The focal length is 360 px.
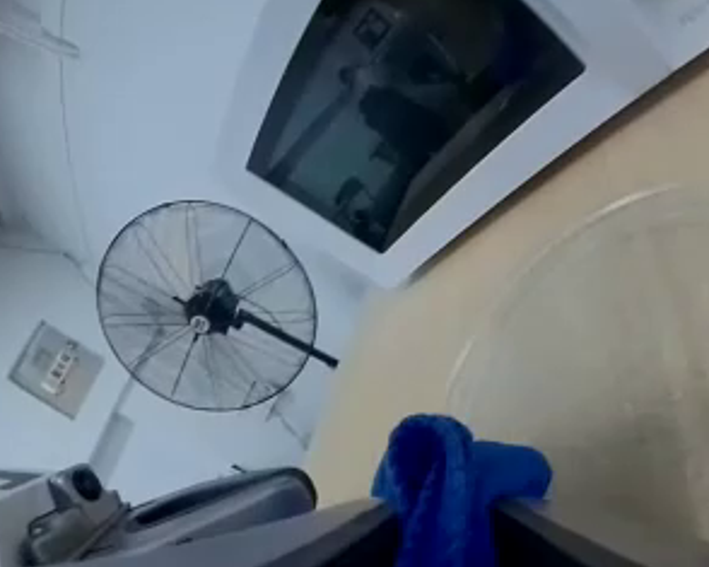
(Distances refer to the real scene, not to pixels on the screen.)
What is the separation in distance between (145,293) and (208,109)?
0.67 m

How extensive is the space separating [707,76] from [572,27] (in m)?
0.10

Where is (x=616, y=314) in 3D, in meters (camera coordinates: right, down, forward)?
(0.121, 0.013, 0.141)

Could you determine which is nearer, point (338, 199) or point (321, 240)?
point (338, 199)

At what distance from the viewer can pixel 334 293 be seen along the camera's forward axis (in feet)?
6.11

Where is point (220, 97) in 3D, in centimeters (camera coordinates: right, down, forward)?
(-46.4, -61.6, 119.8)

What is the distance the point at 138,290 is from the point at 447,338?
53.40 inches

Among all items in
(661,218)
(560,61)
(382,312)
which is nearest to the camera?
(661,218)

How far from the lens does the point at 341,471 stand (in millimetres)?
335

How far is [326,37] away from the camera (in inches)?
9.99

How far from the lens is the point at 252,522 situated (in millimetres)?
137

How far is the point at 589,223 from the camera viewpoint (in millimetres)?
194

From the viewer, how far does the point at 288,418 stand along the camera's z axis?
2630 millimetres

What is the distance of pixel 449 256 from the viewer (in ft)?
1.24

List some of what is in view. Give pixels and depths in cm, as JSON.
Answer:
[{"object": "blue cloth", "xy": [442, 527], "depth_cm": 7.9}]

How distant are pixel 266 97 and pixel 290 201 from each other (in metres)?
0.11

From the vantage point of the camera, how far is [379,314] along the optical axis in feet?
1.60

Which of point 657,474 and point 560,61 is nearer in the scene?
point 657,474
